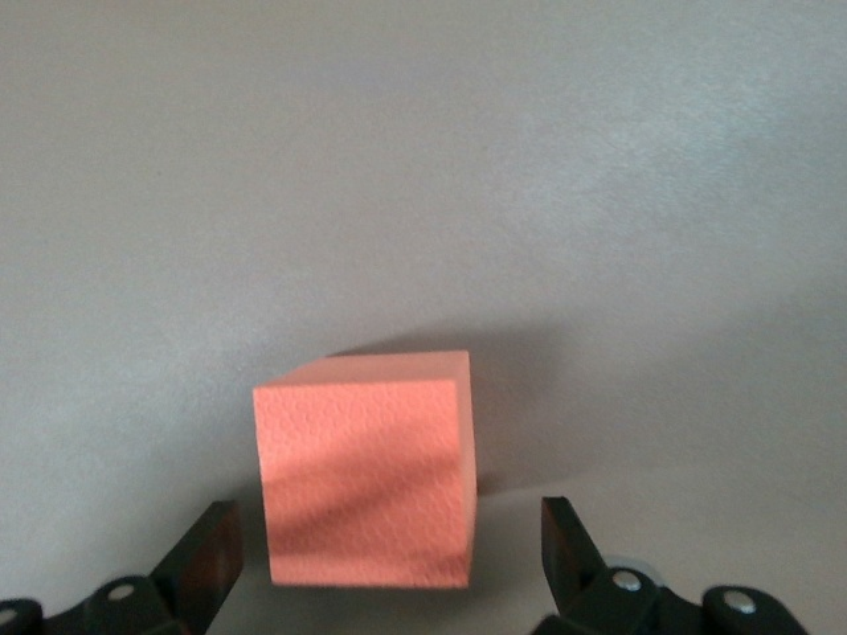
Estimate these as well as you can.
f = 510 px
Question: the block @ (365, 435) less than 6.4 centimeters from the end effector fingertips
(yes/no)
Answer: Yes.

